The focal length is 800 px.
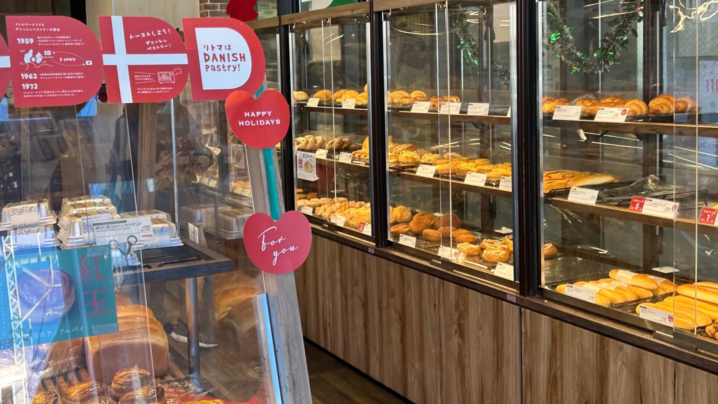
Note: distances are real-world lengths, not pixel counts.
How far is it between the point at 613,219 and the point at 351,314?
5.95 ft

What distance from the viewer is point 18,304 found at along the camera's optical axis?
1712 millimetres

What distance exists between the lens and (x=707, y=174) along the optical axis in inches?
111

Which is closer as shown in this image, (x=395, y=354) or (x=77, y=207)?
(x=77, y=207)

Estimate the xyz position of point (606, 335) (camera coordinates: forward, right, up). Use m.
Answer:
(2.99, 0.88, -0.48)

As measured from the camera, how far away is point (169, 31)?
1.86 metres

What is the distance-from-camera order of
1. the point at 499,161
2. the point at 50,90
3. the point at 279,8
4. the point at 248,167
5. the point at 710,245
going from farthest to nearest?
the point at 279,8
the point at 499,161
the point at 710,245
the point at 248,167
the point at 50,90

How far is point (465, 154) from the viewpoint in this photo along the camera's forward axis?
3934 mm

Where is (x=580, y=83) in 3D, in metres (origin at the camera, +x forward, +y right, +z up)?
(3.31, 0.89, 0.48)

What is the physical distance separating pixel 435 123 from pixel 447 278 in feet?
2.72

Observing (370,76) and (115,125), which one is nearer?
(115,125)

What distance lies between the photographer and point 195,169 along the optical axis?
2.04 m

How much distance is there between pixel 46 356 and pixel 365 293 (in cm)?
286

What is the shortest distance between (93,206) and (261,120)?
18.0 inches

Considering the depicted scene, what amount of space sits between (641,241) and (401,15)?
5.51 ft

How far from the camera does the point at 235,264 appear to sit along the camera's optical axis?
2013mm

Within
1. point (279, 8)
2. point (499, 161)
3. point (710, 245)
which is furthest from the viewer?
point (279, 8)

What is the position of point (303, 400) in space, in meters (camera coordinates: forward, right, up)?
(1.97, -0.14, -0.49)

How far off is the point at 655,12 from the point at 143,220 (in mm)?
2009

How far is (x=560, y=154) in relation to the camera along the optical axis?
336cm

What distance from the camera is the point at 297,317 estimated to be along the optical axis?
2008 millimetres

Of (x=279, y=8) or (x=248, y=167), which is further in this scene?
(x=279, y=8)

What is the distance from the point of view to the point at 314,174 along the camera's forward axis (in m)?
5.13
